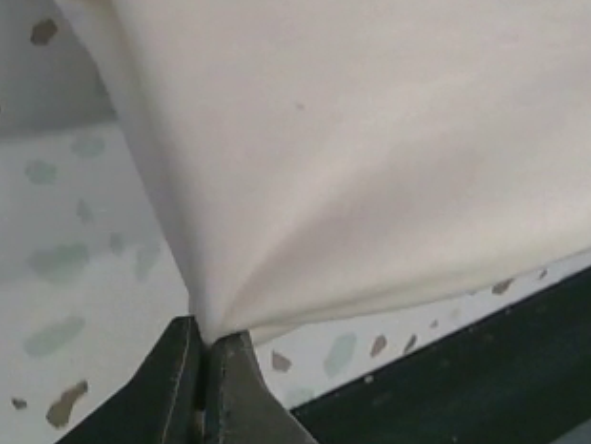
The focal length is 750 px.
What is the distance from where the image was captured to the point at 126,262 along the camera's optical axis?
0.247 meters

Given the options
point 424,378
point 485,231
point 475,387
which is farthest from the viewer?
point 475,387

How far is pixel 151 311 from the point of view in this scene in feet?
0.856

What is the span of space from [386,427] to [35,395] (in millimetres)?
176

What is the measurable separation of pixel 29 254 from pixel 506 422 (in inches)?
11.52

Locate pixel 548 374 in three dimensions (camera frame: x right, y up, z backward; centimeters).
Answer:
(14.1, -8.5, -42.6)

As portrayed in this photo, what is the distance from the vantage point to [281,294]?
148 mm

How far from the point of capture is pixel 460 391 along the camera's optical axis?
383mm

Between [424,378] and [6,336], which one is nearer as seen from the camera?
[6,336]

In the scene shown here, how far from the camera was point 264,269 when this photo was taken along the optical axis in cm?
14.5

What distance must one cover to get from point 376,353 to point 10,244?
179mm

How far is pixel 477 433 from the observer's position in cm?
40.4

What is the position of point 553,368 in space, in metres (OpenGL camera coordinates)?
(0.144, -0.082, -0.427)

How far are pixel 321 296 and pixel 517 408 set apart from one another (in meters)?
0.302

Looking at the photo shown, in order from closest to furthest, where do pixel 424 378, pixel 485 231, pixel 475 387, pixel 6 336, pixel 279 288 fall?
pixel 279 288, pixel 485 231, pixel 6 336, pixel 424 378, pixel 475 387

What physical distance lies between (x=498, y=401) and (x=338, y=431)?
0.111 m

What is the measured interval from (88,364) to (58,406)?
1.8cm

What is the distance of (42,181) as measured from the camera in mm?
220

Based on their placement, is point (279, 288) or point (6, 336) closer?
point (279, 288)

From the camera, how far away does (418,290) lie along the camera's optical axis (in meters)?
0.173

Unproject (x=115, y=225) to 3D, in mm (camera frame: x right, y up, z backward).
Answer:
(-59, -1, -240)

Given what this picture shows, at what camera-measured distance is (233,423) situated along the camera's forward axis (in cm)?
9.0

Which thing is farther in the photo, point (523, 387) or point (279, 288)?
point (523, 387)
